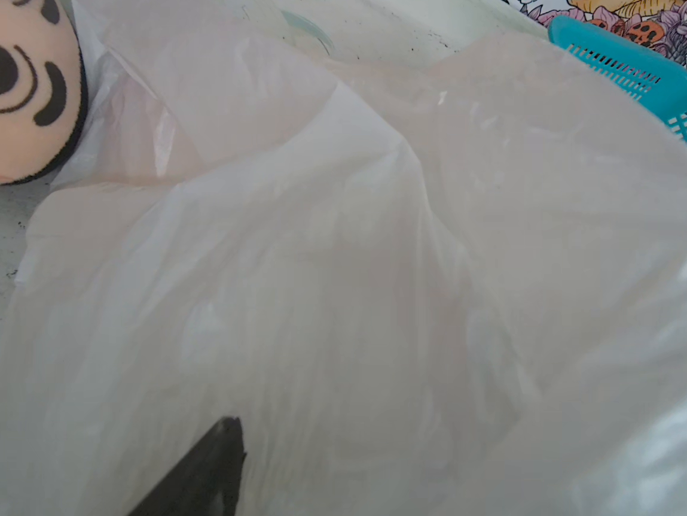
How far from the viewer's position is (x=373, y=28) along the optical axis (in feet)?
1.326

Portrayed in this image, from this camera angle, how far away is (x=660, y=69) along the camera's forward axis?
1.330 ft

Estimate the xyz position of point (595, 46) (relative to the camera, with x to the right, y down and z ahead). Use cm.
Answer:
(26.9, -21.1, 37.8)

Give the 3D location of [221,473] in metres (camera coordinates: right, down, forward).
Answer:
(-0.024, 0.040, 0.090)

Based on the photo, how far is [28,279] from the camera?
0.800 ft

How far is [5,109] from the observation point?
20.3 centimetres

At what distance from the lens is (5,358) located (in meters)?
0.237

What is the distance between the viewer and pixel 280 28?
360 mm

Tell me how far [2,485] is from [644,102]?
65.6cm

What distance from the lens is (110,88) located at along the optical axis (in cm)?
25.0

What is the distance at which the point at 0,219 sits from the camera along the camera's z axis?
9.92 inches

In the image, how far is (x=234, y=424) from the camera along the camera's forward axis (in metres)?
0.100

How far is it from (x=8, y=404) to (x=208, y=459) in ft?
0.657

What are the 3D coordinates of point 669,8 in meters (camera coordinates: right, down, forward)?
(0.465, -0.332, 0.484)
